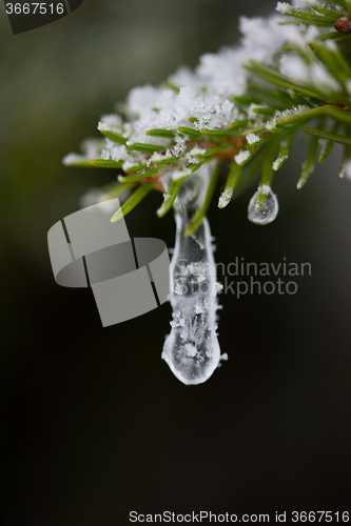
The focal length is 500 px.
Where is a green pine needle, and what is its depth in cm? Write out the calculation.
Pixel: (132, 201)
Edge pixels: (112, 222), (152, 184)
Apparent span = sqrt((152 - 112)^2 + (222 - 184)^2) = 55 px
Physical span: about 1.0 cm
Distance from the camera = focal length * physical span / apparent span = 500 * 1.0 / 55 = 9.1 cm
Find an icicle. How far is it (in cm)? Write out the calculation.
Pixel: (192, 291)
Edge pixels: (190, 384), (194, 174)
Apparent span = sqrt((194 - 190)^2 + (384 - 174)^2) = 210 px
Physical span: about 4.6 cm
Distance from the camera = focal length * physical span / apparent span = 500 * 4.6 / 210 = 11.0 cm
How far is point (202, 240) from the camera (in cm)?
11.1
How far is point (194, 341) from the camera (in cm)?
11.0
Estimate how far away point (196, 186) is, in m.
0.11
